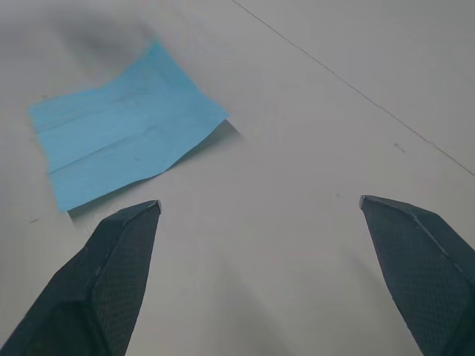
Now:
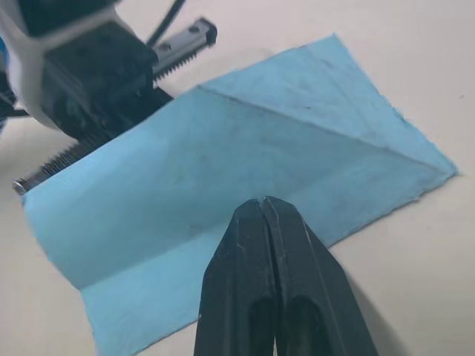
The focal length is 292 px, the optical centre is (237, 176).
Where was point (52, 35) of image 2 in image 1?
out of view
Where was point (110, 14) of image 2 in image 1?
out of view
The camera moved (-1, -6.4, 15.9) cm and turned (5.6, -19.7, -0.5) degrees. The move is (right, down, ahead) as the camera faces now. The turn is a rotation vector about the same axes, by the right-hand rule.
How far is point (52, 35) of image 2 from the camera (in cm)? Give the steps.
In image 1: out of view, so can't triangulate
Estimated depth ≈ 10.9 cm
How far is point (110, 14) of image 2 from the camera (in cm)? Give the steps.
In image 1: out of view, so can't triangulate
Estimated depth ≈ 12.3 cm
